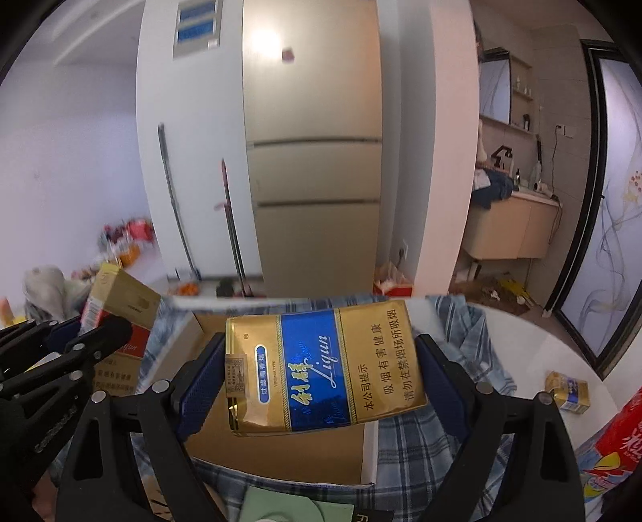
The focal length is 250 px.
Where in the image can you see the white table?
(534, 341)

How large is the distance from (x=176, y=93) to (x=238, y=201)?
0.857 meters

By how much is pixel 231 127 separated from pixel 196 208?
22.44 inches

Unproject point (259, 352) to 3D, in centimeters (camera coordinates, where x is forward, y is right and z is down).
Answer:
(10.1, -2.6, 3.7)

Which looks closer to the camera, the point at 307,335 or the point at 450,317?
the point at 307,335

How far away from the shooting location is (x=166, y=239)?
1548 mm

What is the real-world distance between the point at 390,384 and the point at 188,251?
5.963 ft

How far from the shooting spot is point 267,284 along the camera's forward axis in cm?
115.1

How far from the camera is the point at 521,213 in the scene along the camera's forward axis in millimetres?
1002

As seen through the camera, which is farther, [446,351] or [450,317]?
[450,317]

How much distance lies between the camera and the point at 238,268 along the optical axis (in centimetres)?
131.1

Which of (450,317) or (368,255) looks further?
(368,255)

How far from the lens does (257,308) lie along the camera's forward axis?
38.1 centimetres

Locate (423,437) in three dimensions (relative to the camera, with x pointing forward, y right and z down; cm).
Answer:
(19.3, 10.7, 17.4)

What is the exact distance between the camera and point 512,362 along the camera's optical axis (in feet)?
0.850

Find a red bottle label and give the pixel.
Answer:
(618, 438)

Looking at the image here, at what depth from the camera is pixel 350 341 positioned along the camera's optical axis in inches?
4.06

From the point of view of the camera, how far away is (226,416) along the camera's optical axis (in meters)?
0.219

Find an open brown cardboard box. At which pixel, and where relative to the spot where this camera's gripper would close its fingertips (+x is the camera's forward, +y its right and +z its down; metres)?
[289, 450], offset (0.061, -0.031, 0.139)

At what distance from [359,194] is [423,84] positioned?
26.11 inches
